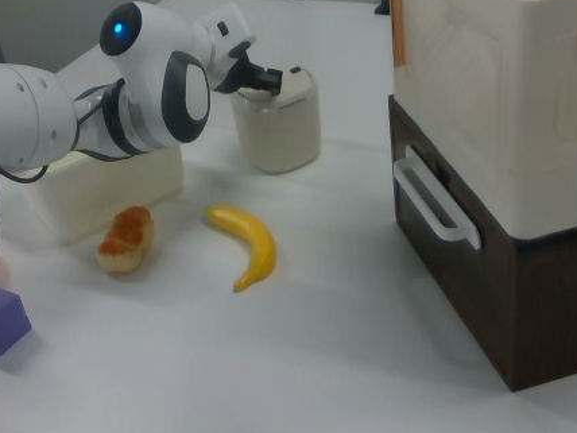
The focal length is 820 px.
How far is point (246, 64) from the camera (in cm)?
115.3
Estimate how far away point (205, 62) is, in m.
1.070
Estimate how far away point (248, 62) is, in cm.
115.8
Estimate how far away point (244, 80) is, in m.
1.159
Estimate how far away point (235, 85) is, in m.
1.154
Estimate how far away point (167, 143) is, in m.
1.016
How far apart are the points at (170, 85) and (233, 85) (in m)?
0.178
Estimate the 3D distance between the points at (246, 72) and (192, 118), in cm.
18.2
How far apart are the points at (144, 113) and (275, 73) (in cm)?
25.8
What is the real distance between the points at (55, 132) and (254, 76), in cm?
42.3
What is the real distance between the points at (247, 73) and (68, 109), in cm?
38.5
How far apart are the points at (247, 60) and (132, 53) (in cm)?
22.7
